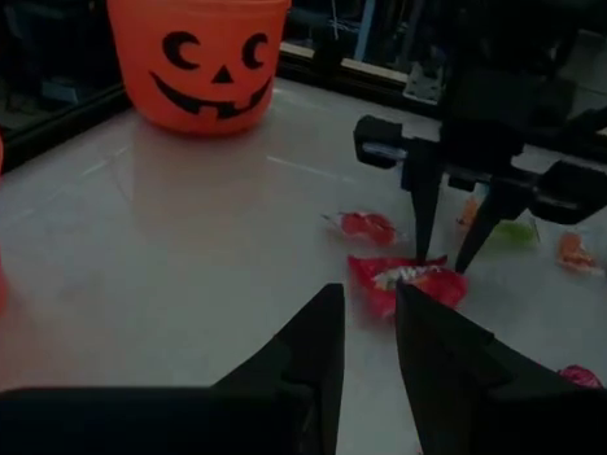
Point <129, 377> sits 22.8 cm from the camera.
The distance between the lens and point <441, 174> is 30.1 cm.
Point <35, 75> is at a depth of 217.3 cm.
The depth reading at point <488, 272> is 32.9 cm.
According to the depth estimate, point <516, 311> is 29.8 cm from the camera.
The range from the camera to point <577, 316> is 30.1 cm.
